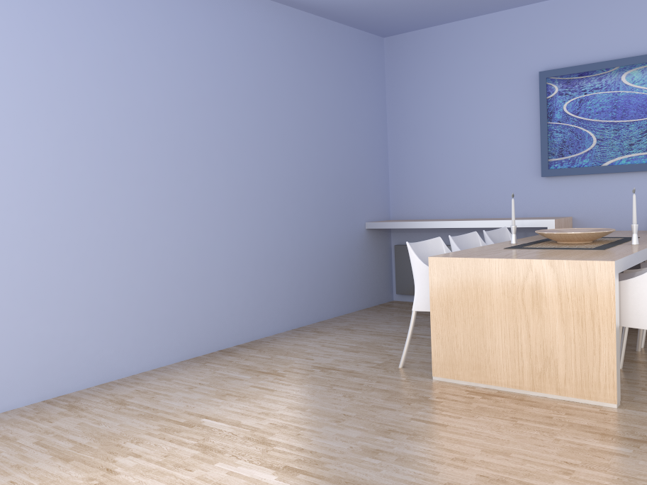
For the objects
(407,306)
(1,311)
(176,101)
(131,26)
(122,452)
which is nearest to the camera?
(122,452)

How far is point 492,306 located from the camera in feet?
11.1

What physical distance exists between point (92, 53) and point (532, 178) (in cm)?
373

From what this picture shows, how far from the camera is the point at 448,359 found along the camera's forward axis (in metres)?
3.59

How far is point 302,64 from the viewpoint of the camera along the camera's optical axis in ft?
17.6

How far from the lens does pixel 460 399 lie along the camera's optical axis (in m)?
3.28

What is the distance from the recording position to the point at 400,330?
5062 millimetres

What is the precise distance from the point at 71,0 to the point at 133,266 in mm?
1642

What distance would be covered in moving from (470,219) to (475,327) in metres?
2.33

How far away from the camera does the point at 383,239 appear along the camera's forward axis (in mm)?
6381

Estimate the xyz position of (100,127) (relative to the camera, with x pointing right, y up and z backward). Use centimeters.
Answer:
(-137, 70, -386)

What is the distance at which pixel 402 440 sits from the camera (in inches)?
109

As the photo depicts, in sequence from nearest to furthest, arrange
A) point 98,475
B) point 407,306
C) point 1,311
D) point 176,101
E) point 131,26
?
point 98,475 < point 1,311 < point 131,26 < point 176,101 < point 407,306

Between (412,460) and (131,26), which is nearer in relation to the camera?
(412,460)

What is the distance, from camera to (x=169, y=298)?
4.28 m

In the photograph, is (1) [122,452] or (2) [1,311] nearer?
(1) [122,452]

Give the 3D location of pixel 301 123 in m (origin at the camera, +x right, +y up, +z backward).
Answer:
(-0.19, 1.02, -5.36)

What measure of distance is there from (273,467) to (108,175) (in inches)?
86.9

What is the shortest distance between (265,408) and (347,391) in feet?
1.62

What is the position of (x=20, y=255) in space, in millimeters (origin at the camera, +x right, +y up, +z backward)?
(-1669, -70, -3479)

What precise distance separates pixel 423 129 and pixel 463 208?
0.88 metres

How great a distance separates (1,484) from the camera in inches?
98.4

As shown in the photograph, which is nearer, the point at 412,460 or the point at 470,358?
the point at 412,460
